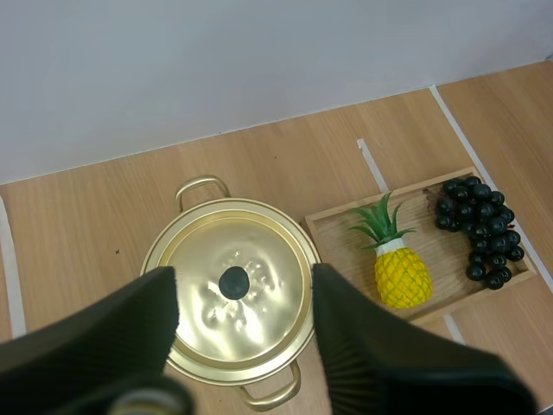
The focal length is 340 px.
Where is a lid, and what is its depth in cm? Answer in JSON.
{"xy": [260, 251], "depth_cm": 32.7}
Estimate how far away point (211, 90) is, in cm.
36.5
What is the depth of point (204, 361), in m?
0.289
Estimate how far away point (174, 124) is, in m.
0.397
